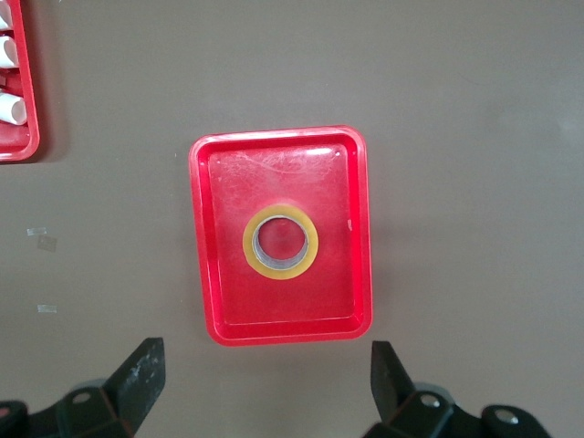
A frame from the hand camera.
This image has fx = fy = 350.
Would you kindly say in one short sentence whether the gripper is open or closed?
The gripper is open.
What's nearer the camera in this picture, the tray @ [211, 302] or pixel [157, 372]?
Looks like pixel [157, 372].
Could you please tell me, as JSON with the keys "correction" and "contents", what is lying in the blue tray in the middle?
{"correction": "The tray in the middle is red, not blue.", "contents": "a roll of yellow tape"}
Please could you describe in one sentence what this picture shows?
A roll of yellow tape sits in a red tray on a grey surface, with two black gripper fingers at the bottom and part of another red tray holding white cylindrical objects at the top left.
